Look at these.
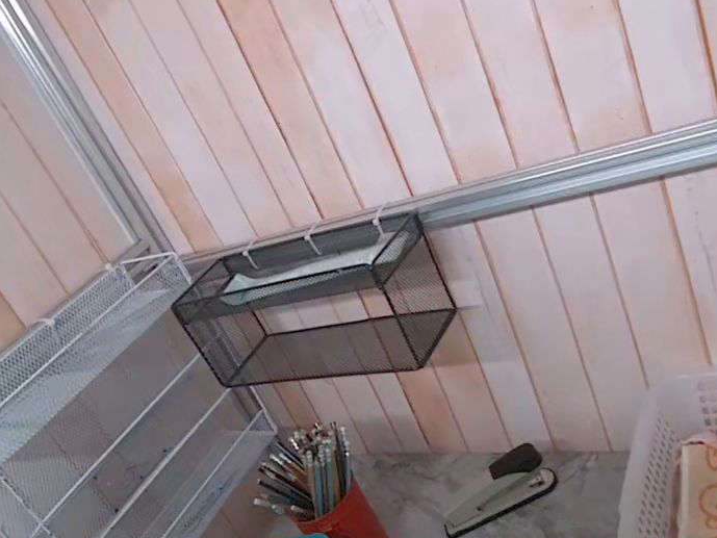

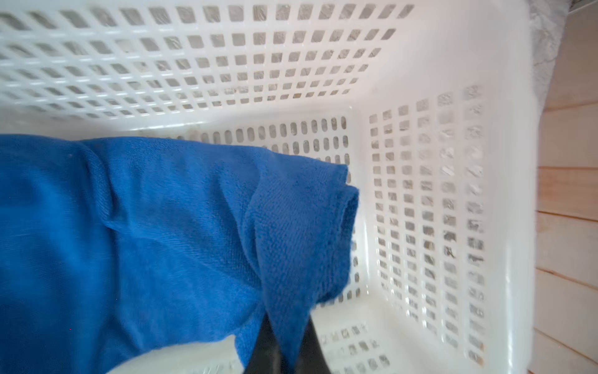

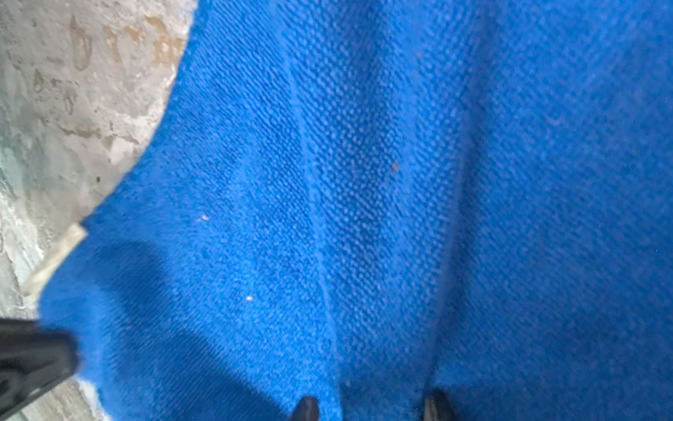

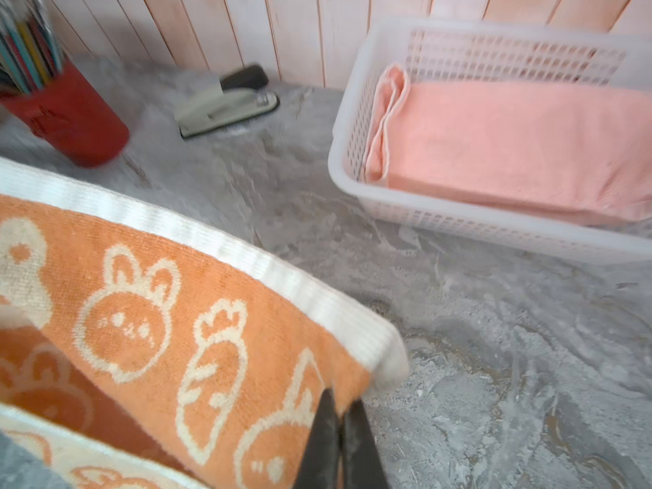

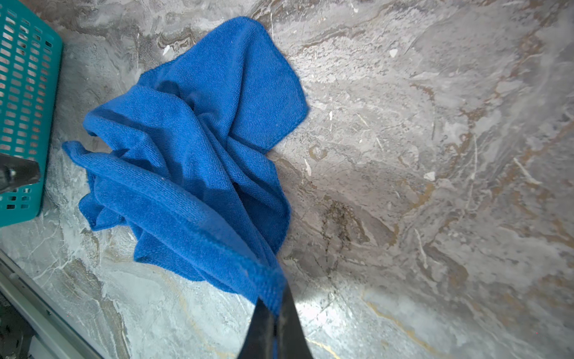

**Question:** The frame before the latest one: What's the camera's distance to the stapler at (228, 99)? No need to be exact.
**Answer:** 0.43 m

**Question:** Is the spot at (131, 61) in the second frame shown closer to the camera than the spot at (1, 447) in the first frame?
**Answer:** yes

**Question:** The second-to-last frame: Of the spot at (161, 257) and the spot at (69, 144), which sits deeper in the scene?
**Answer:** the spot at (69, 144)

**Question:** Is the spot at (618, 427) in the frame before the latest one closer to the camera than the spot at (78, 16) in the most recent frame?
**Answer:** yes

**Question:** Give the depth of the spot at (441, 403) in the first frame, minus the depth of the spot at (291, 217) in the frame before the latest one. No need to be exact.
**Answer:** 0.61 m

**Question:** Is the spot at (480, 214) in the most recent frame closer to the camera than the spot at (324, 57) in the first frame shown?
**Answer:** yes

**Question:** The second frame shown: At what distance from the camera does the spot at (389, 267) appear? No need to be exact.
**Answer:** 0.19 m

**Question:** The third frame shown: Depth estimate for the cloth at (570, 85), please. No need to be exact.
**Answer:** 0.06 m

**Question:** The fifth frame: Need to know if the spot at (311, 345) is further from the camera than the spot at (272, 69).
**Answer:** no

